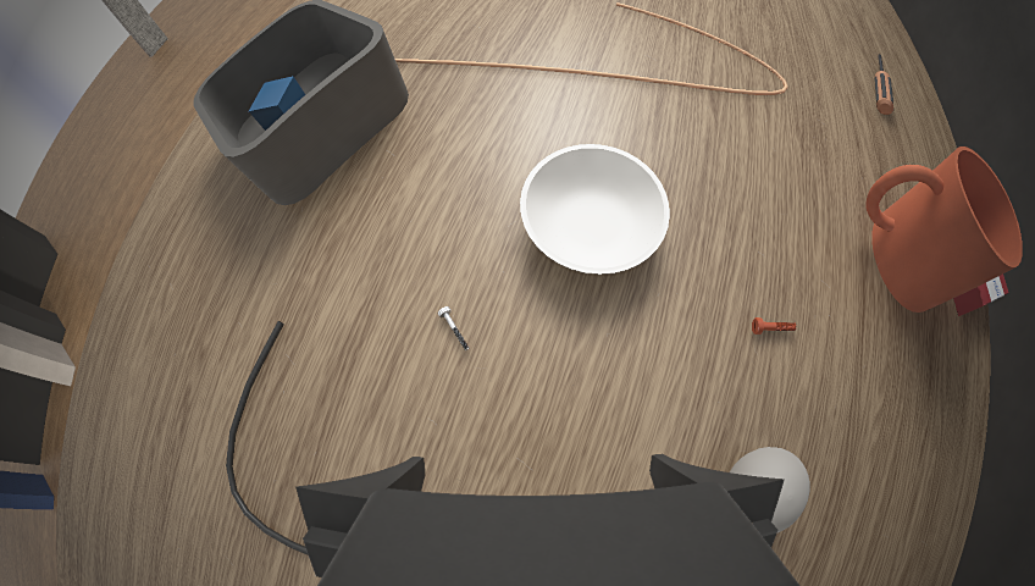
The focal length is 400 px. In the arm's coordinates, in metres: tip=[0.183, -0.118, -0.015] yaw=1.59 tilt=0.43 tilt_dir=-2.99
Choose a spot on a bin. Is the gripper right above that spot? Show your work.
Bin: pixel (319, 115)
Where the gripper would land: (542, 450)
Error right in the image: about -0.135 m
Error up in the image: about 0.190 m
Image right, in the arm's axes = (cos(yaw), sin(yaw)) = (cos(1.59), sin(1.59)) = (-0.019, 1.000)
Image up, in the arm's axes = (-sin(yaw), cos(yaw)) = (-1.000, -0.019)
Move = error right * image right + error up * image up = -0.135 * (-0.019, 1.000) + 0.190 * (-1.000, -0.019) = (-0.187, -0.139) m
New position = tip + move = (0.183, -0.118) + (-0.187, -0.139) = (-0.004, -0.257) m
Length of the move = sqrt((-0.187)^2 + (-0.139)^2) = 0.233 m
Lined up (within 0.02 m)? 0.233 >= 0.02, so no
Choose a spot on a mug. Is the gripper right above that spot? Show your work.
Mug: pixel (941, 231)
Where the gripper would land: (542, 450)
Error right in the image: about 0.245 m
Error up in the image: about 0.096 m
Image right, in the arm's axes = (cos(yaw), sin(yaw)) = (cos(1.59), sin(1.59)) = (-0.019, 1.000)
Image up, in the arm's axes = (-sin(yaw), cos(yaw)) = (-1.000, -0.019)
Move = error right * image right + error up * image up = 0.245 * (-0.019, 1.000) + 0.096 * (-1.000, -0.019) = (-0.101, 0.243) m
New position = tip + move = (0.183, -0.118) + (-0.101, 0.243) = (0.082, 0.125) m
Length of the move = sqrt((-0.101)^2 + 0.243^2) = 0.263 m
Lined up (within 0.02 m)? 0.263 >= 0.02, so no
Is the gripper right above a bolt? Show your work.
Bolt: pixel (446, 314)
Where the gripper would land: (542, 450)
Error right in the image: about -0.052 m
Error up in the image: about 0.072 m
Image right, in the arm's axes = (cos(yaw), sin(yaw)) = (cos(1.59), sin(1.59)) = (-0.019, 1.000)
Image up, in the arm's axes = (-sin(yaw), cos(yaw)) = (-1.000, -0.019)
Move = error right * image right + error up * image up = -0.052 * (-0.019, 1.000) + 0.072 * (-1.000, -0.019) = (-0.071, -0.053) m
New position = tip + move = (0.183, -0.118) + (-0.071, -0.053) = (0.112, -0.171) m
Length of the move = sqrt((-0.071)^2 + (-0.053)^2) = 0.089 m
Lined up (within 0.02 m)? 0.089 >= 0.02, so no
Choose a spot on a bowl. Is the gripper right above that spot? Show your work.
Bowl: pixel (595, 209)
Where the gripper would land: (542, 450)
Error right in the image: about 0.033 m
Error up in the image: about 0.134 m
Image right, in the arm's axes = (cos(yaw), sin(yaw)) = (cos(1.59), sin(1.59)) = (-0.019, 1.000)
Image up, in the arm's axes = (-sin(yaw), cos(yaw)) = (-1.000, -0.019)
Move = error right * image right + error up * image up = 0.033 * (-0.019, 1.000) + 0.134 * (-1.000, -0.019) = (-0.135, 0.030) m
New position = tip + move = (0.183, -0.118) + (-0.135, 0.030) = (0.048, -0.088) m
Length of the move = sqrt((-0.135)^2 + 0.030^2) = 0.138 m
Lined up (within 0.02 m)? 0.138 >= 0.02, so no
